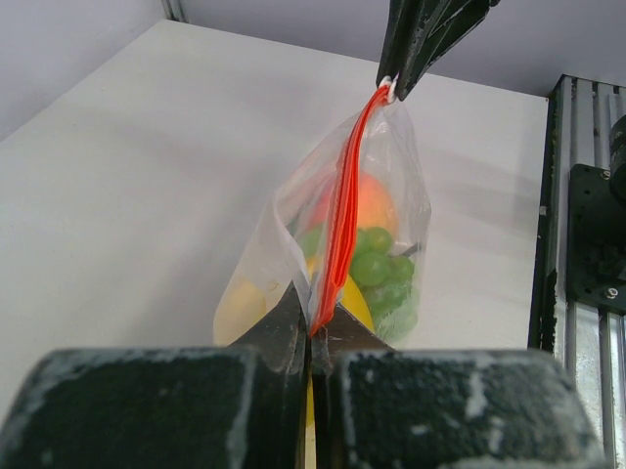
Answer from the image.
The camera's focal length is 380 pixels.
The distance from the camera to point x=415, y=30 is two hundred fifteen millimetres.
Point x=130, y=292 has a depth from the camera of three hundred eighty-five millimetres.
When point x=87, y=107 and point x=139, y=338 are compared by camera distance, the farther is point x=87, y=107.
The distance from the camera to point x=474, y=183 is four hundred seventy-two millimetres.
